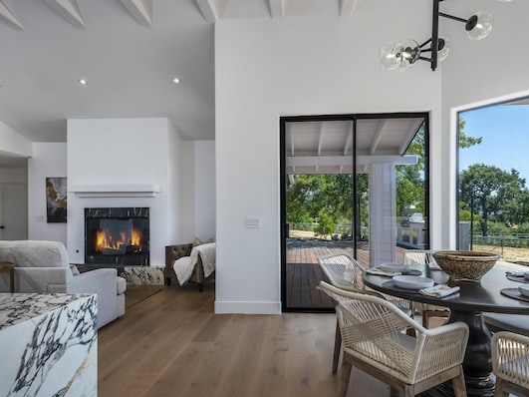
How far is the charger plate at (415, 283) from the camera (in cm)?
178.1
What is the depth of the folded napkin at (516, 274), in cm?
205.7
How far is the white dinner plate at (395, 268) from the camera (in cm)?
221.9
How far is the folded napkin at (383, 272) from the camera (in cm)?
215.4
